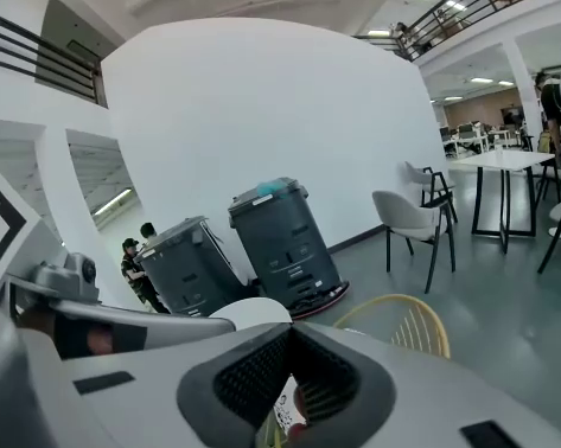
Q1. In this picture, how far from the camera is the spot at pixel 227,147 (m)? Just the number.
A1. 1.997

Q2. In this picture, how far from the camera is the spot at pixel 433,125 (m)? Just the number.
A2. 2.076

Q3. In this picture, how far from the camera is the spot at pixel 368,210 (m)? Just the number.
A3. 2.323

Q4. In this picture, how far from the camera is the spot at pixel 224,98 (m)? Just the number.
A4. 1.880

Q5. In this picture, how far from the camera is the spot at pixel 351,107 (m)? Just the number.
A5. 2.007

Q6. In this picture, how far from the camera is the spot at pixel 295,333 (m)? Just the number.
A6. 0.092

